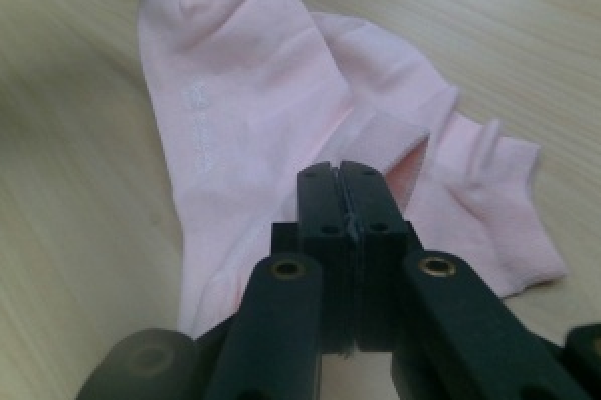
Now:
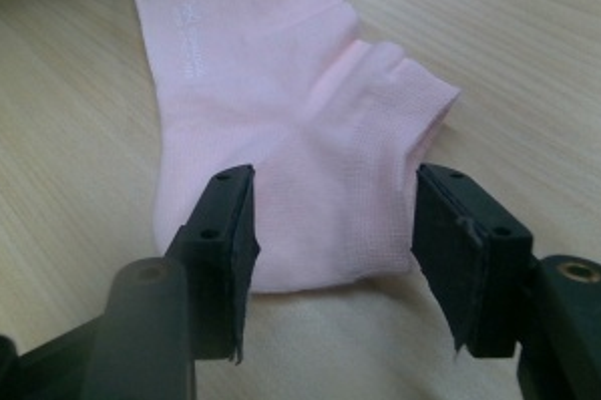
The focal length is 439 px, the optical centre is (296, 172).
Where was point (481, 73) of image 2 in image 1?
[569, 159]
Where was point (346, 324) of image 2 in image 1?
hidden
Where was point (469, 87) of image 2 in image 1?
[560, 172]
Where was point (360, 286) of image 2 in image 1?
hidden
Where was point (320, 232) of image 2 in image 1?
hidden
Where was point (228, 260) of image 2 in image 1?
on the gripper
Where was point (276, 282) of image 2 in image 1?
hidden
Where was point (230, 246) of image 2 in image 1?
on the gripper
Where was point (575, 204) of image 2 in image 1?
out of view
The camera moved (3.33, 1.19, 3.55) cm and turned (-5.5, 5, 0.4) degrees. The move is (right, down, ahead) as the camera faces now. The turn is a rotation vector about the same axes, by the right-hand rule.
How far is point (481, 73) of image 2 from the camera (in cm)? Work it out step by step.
In image 1: (569, 159)
Lens distortion: small
Without the rotation = (569, 159) rotated by (5.5, -5, -0.4) degrees = (520, 116)
Parallax in y = 116 - 73 = 43 px
Pixels from centre = 116 - 172 = -56 px
Depth = (focal length · move down - pixels from centre · move ahead) / parallax = (439 · 1.19 - (-56) · 3.55) / 43 = (522.41 - (-198.8)) / 43 = 721.21 / 43 = 16.8 cm
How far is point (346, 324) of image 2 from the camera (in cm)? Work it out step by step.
In image 1: hidden, so can't triangulate
Estimated depth ≈ 11.3 cm
